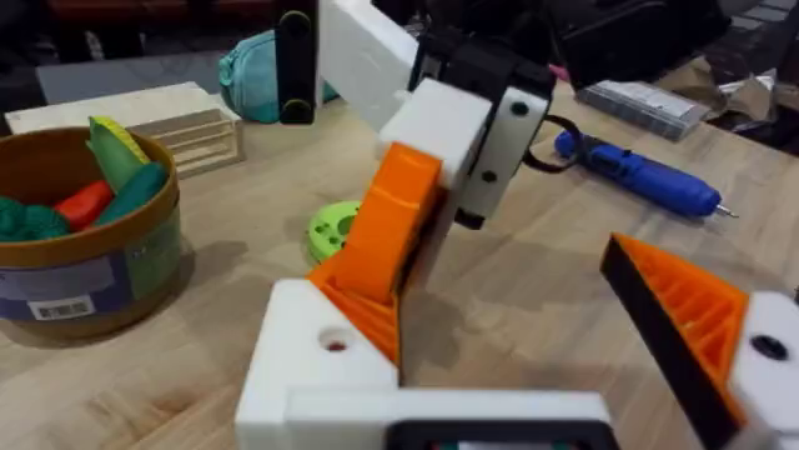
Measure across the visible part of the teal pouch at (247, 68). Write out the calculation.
Real size: about 9.6 cm
Edge pixels: (246, 39), (250, 119)
Size in pixels = sqrt((250 - 246)^2 + (119 - 39)^2) = 80 px
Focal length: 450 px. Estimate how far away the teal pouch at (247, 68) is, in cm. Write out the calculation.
Depth = focal length * real size / size in pixels = 450 * 9.6 / 80 = 54.0 cm
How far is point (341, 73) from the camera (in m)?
0.286
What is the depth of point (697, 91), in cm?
134.6
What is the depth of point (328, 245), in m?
0.396
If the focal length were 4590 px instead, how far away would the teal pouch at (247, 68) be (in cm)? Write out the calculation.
Depth = focal length * real size / size in pixels = 4590 * 9.6 / 80 = 550.8 cm
